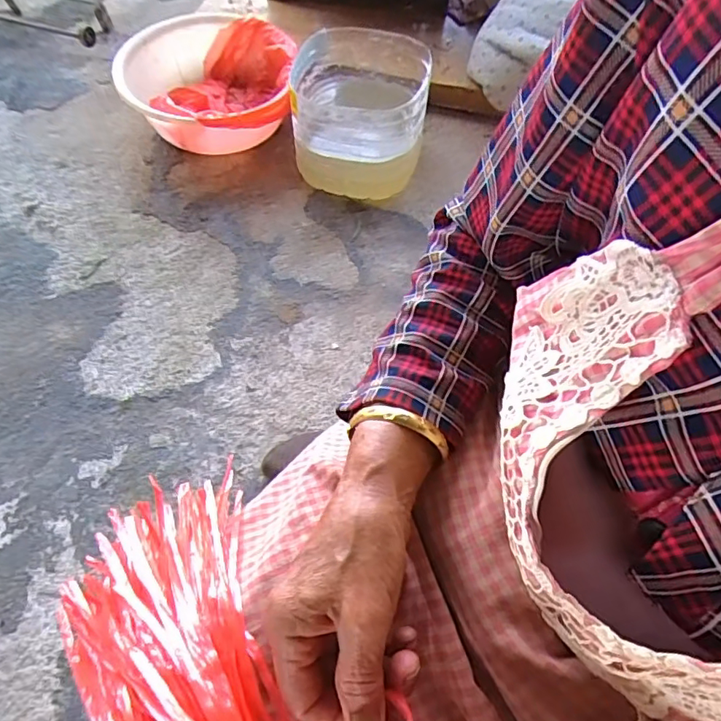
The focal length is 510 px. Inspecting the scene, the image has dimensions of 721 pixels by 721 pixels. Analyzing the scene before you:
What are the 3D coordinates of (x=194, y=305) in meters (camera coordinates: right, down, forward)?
(-0.288, -0.096, 0.887)

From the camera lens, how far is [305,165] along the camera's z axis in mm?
982

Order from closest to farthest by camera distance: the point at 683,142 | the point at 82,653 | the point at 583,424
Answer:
the point at 683,142 < the point at 583,424 < the point at 82,653

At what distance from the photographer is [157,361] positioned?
83.0 centimetres

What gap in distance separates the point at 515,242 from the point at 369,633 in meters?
0.24

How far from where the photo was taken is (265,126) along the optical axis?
100.4cm

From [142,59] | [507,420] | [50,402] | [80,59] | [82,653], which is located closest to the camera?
[507,420]

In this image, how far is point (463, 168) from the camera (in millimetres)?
1027

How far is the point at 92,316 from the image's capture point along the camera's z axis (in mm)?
870

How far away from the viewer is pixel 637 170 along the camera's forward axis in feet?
0.64

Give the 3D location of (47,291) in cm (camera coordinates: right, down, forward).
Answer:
(-54.4, -11.9, 88.6)

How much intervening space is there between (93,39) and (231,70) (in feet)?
1.23

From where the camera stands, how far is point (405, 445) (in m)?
0.29

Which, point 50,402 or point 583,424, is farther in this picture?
point 50,402

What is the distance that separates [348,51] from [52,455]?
0.88 m

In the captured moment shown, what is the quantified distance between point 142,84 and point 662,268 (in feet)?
3.97

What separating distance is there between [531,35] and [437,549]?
1036mm

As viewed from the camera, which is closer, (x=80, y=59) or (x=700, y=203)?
(x=700, y=203)

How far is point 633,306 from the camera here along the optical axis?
208 millimetres

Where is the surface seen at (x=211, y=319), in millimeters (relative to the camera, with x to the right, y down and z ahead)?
(-255, -70, 875)

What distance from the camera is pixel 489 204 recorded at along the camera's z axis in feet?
1.05

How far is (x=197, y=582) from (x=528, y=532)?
21.9cm

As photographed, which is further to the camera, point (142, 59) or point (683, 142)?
point (142, 59)
